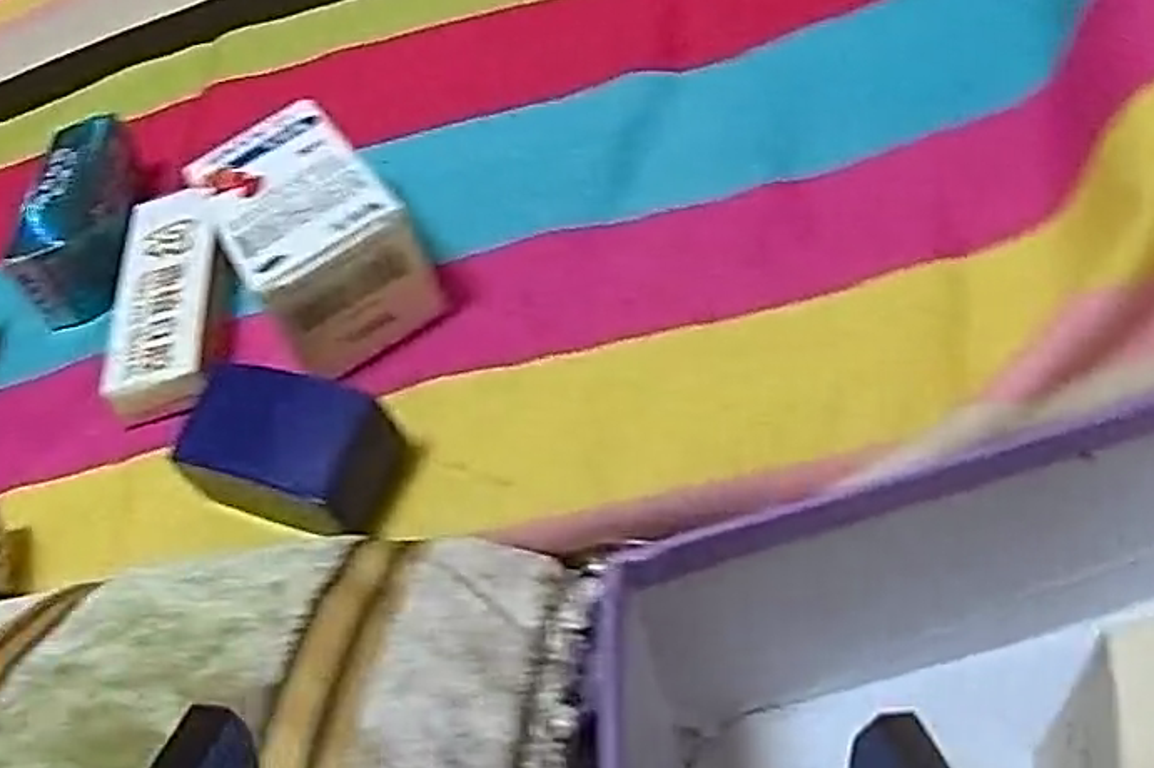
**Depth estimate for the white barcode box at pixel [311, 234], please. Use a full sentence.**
The camera sees the white barcode box at pixel [311, 234] at a depth of 23.6cm.

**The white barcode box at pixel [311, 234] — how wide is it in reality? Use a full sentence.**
The breadth of the white barcode box at pixel [311, 234] is about 4.1cm.

